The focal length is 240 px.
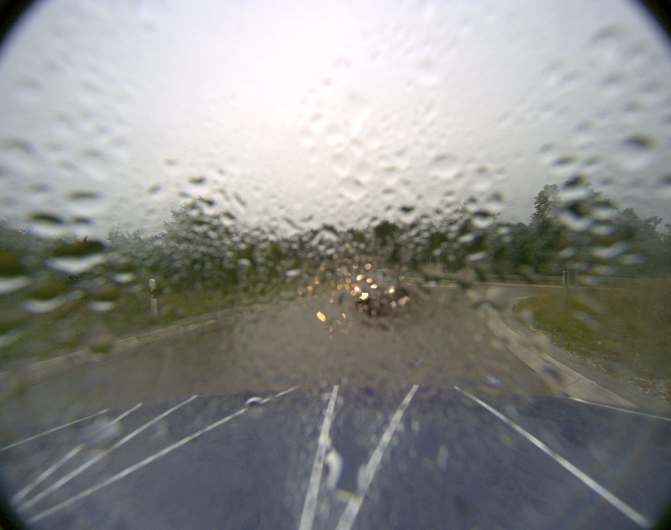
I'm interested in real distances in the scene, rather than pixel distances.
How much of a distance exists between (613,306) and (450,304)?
4.64m

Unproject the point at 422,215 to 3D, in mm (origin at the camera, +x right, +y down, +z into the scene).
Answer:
(17656, -10740, 48409)

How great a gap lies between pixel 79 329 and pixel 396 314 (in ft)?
26.7

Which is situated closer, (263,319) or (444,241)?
(263,319)

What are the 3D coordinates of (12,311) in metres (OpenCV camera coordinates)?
(-8.13, 1.11, 5.91)

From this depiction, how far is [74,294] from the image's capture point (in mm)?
8143

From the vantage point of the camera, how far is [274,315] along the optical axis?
26.2 ft

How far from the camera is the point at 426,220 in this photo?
4835 centimetres

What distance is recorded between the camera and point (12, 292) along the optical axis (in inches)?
273

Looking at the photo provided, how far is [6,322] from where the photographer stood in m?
5.28

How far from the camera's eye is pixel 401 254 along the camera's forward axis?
4448 cm

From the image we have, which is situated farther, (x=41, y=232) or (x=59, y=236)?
(x=59, y=236)

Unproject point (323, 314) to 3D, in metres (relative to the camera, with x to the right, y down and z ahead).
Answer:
(-0.46, 1.62, 8.19)

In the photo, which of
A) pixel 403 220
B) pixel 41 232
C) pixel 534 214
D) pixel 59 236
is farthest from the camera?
pixel 403 220

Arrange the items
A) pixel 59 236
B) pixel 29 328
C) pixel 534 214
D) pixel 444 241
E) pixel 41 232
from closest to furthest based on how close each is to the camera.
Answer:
pixel 29 328 < pixel 41 232 < pixel 59 236 < pixel 534 214 < pixel 444 241

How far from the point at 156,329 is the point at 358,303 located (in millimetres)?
5995

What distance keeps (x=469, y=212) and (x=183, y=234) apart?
37.4 m

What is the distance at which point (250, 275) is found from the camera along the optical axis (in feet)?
61.5

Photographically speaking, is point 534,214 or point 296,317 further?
point 534,214

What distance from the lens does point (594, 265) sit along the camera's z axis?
937 inches

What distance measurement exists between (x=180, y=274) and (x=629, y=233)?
389ft

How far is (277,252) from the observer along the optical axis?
78.9 feet

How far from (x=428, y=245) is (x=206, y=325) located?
1835 inches
